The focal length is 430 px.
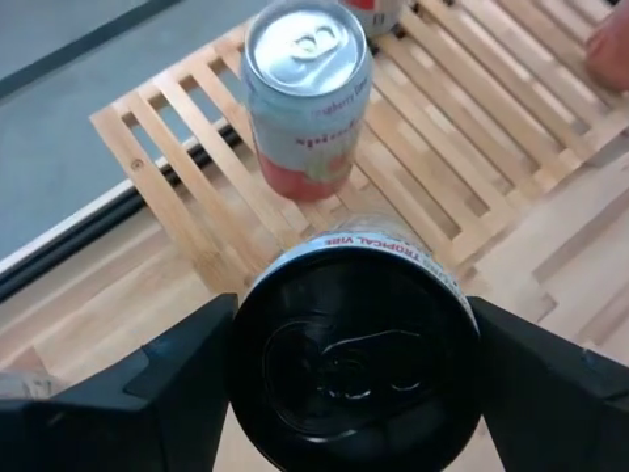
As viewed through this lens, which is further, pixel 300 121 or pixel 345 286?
pixel 300 121

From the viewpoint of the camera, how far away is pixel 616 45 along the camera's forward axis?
30.5 cm

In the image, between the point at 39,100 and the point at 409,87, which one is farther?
the point at 39,100

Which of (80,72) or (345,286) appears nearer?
(345,286)

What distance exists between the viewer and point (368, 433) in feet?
0.29

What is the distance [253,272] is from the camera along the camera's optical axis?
0.934ft

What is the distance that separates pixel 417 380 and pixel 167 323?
15.59 inches

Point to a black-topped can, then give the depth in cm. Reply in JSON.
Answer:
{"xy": [354, 354], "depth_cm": 8.7}

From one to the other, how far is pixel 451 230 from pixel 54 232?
40.7 centimetres

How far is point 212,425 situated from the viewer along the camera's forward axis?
82mm

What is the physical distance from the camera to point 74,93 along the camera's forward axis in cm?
146.3

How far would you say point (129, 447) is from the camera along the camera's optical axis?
0.169ft

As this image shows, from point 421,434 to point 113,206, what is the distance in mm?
448

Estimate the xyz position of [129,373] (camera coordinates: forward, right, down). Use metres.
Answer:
(0.065, -0.029, 0.021)

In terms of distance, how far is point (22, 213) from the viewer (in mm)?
1330

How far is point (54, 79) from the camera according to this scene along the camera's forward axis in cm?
148.0

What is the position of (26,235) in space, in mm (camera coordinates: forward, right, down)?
(1308, -899, -2)

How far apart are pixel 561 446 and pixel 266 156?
0.21m
